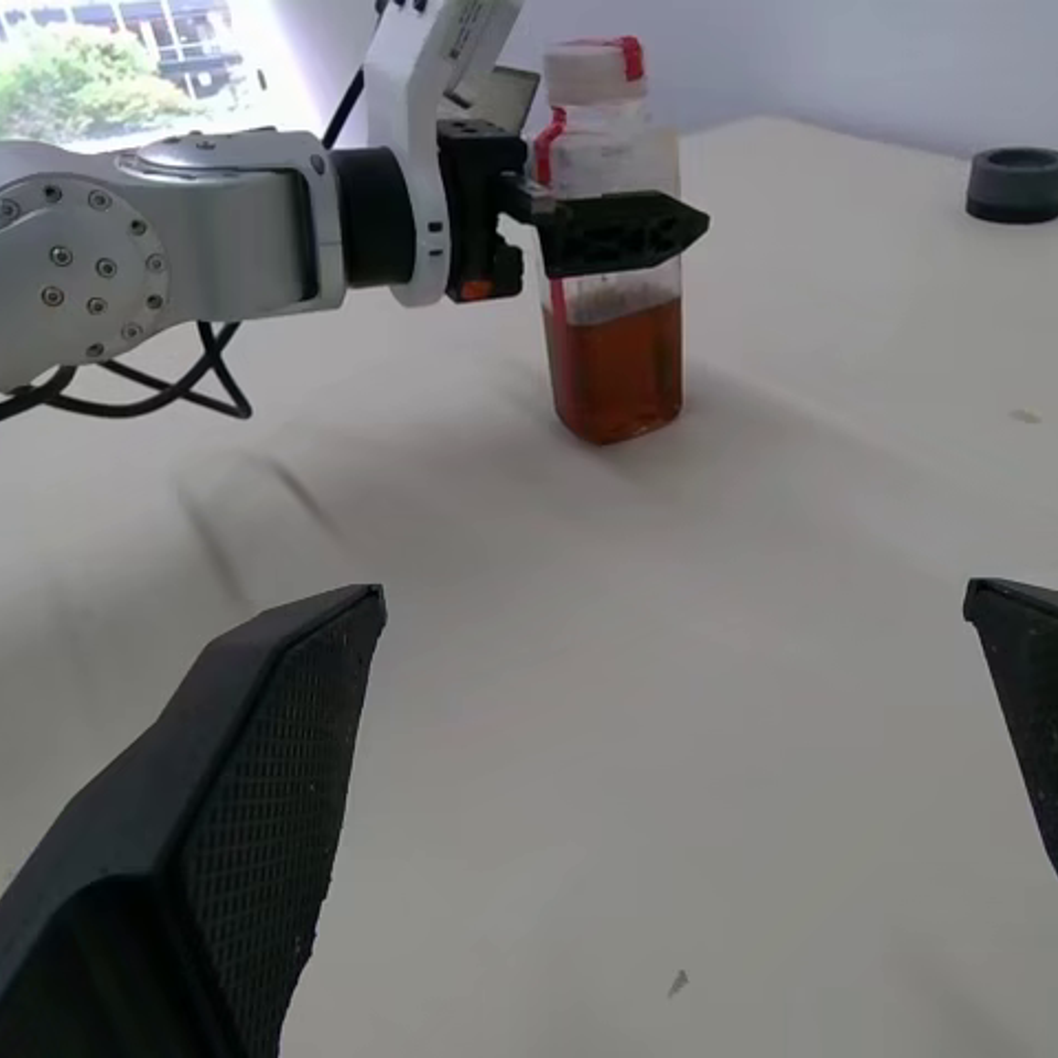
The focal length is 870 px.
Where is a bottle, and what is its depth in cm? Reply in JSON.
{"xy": [613, 325], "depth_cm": 35.4}
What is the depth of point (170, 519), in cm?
37.0
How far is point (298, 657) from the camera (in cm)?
7.6
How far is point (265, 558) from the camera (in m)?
0.341
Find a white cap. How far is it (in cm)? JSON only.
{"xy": [589, 71], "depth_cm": 30.6}
